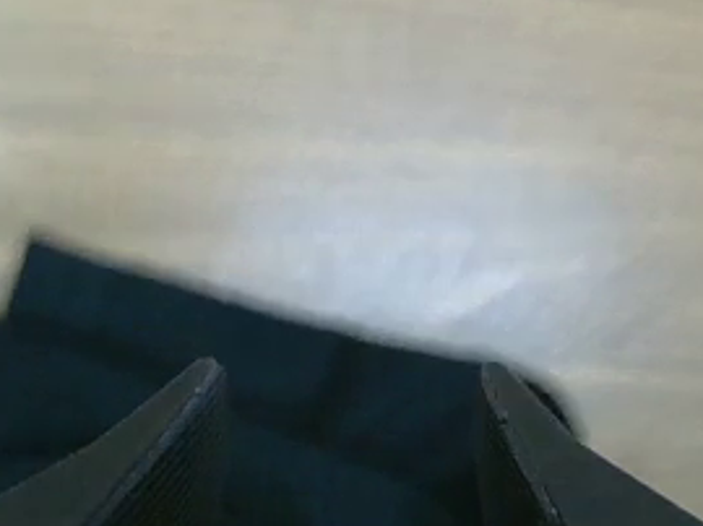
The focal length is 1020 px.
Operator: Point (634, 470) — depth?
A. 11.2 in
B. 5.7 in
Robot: A
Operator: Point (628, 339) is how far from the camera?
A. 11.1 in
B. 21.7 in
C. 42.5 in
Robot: A
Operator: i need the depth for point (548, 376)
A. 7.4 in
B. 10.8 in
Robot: B
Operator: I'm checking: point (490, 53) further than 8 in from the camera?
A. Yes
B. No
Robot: A
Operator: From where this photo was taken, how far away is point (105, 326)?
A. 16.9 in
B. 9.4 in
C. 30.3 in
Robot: B
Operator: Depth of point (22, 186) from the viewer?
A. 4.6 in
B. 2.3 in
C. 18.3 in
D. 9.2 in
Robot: D
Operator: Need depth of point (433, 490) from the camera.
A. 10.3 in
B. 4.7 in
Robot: A
